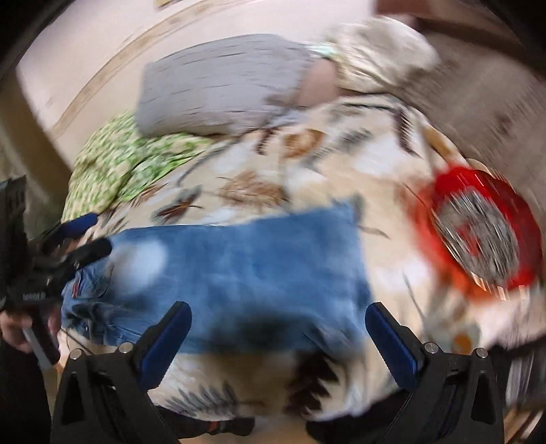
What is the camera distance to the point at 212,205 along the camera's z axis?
0.377 metres

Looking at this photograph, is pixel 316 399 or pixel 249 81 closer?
pixel 316 399

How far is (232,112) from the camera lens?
463mm

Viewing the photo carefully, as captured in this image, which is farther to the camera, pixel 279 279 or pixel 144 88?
pixel 144 88

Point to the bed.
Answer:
(307, 164)

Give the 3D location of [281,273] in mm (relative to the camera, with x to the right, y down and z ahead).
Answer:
(5, 34, 215)

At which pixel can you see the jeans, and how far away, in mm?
(245, 260), 232 mm

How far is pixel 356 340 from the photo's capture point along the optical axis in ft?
0.570

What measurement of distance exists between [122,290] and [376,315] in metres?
0.359

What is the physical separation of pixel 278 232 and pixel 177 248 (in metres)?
0.160

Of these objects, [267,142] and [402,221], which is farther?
[267,142]

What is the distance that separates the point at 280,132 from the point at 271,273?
40.4cm

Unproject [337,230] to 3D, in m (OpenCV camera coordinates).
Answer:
(0.059, -0.010, 0.197)

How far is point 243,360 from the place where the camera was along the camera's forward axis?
0.201 m

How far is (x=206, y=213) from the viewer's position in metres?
0.367

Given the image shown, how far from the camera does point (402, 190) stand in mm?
273

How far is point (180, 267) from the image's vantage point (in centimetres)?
26.8

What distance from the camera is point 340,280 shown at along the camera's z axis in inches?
7.73

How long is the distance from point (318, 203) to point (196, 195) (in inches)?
11.21
